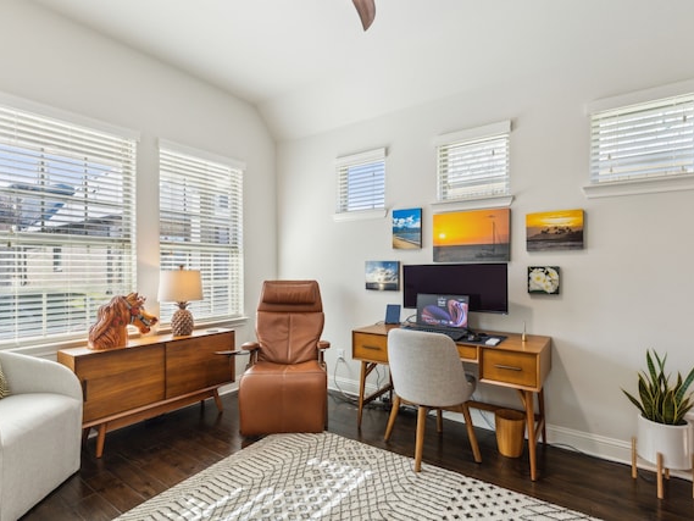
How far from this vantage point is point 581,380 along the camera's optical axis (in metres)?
2.61

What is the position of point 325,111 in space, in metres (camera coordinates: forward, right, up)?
(3.80, -0.23, 1.55)

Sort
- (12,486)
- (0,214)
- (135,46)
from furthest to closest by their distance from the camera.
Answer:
1. (135,46)
2. (0,214)
3. (12,486)

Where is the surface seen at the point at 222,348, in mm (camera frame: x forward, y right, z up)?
(3289, -1122, -793)

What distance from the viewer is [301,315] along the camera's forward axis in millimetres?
3318

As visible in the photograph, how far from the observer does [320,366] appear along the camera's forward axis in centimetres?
301

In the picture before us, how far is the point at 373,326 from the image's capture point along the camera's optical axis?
10.7 feet

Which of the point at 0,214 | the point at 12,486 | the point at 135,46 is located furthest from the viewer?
the point at 135,46

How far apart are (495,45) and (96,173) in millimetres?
3233

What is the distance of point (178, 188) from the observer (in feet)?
11.3

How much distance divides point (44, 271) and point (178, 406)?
1.42 metres

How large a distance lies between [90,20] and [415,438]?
13.1 feet

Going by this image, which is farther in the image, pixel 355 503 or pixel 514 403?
pixel 514 403

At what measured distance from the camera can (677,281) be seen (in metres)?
2.33

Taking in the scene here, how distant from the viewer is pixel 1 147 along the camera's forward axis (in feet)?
7.97

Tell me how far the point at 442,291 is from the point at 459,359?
0.84 meters

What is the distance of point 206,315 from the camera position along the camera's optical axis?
12.2 feet

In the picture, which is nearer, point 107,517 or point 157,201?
point 107,517

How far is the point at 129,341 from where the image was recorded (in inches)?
113

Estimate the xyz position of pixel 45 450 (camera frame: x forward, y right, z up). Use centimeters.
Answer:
(201, -166, -105)

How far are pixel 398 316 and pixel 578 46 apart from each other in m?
2.42

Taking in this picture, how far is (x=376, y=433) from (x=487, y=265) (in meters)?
1.57
